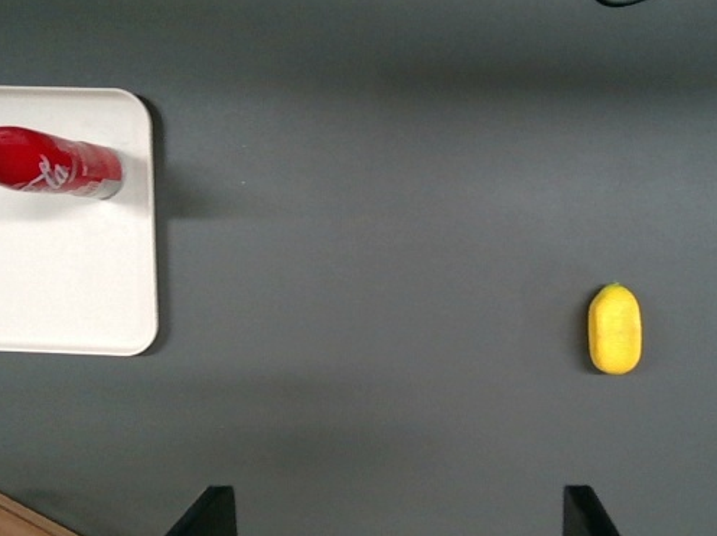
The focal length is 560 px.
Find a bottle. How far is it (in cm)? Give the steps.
Position in the image: (25, 160)
Edge pixels: (34, 190), (45, 134)
Size in the image = sqrt((45 - 34)**2 + (190 - 134)**2) = 57 px
Real size ~ 4.8 cm
Distance from the camera = focal length * real size / size in the image = 560 * 4.8 / 57 = 47.2 cm
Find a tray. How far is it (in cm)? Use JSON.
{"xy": [56, 268], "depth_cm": 57.2}
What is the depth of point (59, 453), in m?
0.597
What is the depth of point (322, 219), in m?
0.559
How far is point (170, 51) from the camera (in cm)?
54.3
